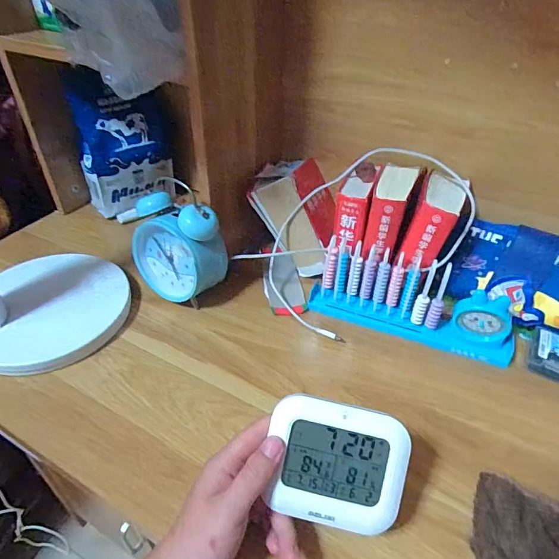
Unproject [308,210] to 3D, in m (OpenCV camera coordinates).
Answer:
(0.039, -0.093, 0.561)

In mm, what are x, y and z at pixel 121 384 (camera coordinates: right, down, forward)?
(-172, 114, 452)

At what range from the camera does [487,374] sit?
1.573ft

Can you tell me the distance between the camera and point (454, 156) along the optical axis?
0.530 meters

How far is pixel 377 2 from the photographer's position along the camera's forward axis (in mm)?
474

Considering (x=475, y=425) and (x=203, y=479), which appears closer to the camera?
(x=203, y=479)

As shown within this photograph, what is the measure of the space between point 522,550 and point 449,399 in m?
0.153

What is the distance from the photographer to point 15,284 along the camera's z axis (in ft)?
1.675

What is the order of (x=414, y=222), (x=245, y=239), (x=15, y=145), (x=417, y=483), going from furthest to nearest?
(x=15, y=145)
(x=245, y=239)
(x=414, y=222)
(x=417, y=483)

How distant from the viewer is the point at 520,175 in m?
0.500

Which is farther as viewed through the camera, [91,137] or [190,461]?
[91,137]

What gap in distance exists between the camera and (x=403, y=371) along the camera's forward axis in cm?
48.7

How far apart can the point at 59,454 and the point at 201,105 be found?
14.80 inches

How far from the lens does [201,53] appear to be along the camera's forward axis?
0.421 m

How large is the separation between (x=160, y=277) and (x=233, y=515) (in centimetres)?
33.1

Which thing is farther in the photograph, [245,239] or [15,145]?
[15,145]

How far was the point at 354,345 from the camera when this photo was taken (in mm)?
504

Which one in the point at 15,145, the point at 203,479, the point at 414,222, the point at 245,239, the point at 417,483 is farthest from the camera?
the point at 15,145

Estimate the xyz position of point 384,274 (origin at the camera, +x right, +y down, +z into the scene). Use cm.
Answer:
(12.9, -0.6, 51.2)

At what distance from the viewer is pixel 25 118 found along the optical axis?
62.0 cm

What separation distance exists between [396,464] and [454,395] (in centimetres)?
18.2

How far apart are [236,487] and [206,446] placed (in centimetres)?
11.7

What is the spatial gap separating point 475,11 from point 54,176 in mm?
638
